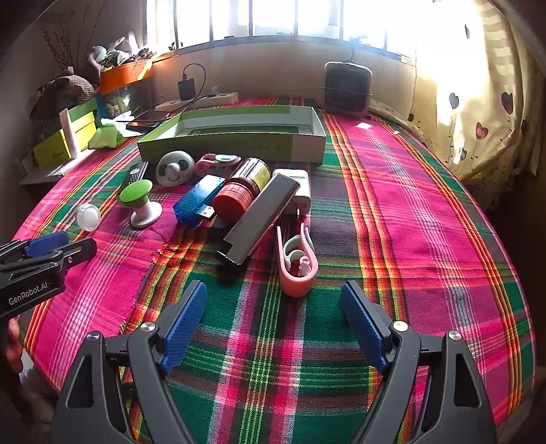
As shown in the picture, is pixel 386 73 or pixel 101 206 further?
pixel 386 73

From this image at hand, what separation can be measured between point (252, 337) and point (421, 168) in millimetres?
314

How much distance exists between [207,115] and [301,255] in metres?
0.328

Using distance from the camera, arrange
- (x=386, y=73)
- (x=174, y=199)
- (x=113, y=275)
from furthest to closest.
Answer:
1. (x=386, y=73)
2. (x=174, y=199)
3. (x=113, y=275)

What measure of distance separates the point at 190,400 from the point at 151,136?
0.316 meters

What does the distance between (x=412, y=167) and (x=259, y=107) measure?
26.5cm

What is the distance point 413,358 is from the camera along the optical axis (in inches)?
1.93

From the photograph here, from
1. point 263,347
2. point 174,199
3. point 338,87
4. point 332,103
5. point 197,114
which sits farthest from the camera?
point 332,103

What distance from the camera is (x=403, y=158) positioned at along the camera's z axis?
0.871 feet

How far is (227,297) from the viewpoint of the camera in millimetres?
120

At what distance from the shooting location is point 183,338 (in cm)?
7.6

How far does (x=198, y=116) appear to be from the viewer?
1.082 feet

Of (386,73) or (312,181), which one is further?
(386,73)

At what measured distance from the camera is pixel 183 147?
0.228 metres

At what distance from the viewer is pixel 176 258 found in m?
0.141

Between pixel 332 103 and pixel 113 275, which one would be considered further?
pixel 332 103

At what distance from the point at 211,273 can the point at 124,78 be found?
28.55 inches

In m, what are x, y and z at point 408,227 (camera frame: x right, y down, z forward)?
(0.125, -0.002, 0.161)

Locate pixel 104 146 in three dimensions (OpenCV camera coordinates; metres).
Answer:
(-0.361, -0.179, 0.320)

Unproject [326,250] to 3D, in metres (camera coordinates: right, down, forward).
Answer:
(0.039, 0.015, 0.145)

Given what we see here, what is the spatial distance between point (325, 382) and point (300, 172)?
0.163 m

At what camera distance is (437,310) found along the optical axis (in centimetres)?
10.3

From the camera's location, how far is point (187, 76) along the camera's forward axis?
55.1 cm
